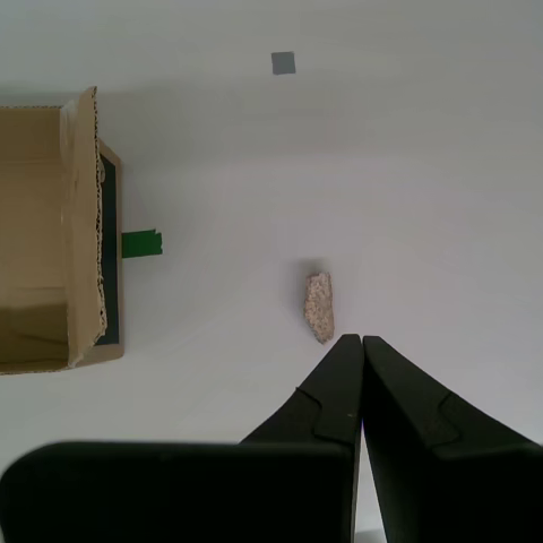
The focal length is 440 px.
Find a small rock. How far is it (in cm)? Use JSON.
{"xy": [318, 302], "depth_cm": 41.9}
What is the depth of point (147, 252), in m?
0.436
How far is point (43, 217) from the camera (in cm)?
42.4
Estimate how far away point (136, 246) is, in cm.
43.6
